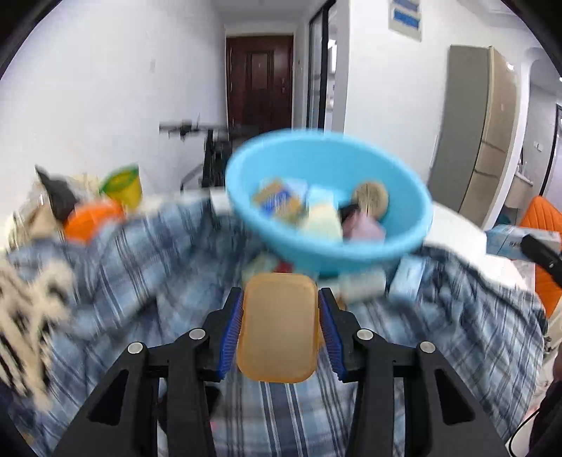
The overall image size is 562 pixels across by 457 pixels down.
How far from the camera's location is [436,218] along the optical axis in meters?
0.46

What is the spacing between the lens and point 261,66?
3041 mm

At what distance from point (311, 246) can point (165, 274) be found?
0.16 metres

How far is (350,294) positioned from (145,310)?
25.5 centimetres

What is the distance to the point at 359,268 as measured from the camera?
10.33 inches

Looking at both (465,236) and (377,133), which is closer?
(465,236)

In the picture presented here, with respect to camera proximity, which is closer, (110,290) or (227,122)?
(110,290)

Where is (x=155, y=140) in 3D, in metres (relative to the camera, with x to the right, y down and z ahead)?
(-0.784, -0.609, 1.090)

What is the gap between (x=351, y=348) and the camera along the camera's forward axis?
0.07 metres

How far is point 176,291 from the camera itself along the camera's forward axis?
240 millimetres

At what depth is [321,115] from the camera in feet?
7.42

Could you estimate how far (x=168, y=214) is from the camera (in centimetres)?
24.1

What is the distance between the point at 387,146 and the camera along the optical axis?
150.0cm

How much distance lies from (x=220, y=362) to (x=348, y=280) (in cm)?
22.3

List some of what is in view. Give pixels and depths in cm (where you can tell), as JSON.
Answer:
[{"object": "orange chair", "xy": [543, 225]}, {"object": "blue plaid cloth", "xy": [148, 267], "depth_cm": 19.8}, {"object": "yellow-green cup", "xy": [125, 186], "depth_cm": 40.8}, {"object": "white roll", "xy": [362, 285], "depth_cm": 25.5}, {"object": "light blue basin", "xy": [327, 197]}, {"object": "striped fabric", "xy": [32, 309]}]

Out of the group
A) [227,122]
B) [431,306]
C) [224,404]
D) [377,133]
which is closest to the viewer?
[224,404]

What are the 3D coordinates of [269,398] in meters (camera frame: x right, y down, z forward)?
(-0.011, 0.164, 0.175)

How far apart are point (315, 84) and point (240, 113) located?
6.036 feet
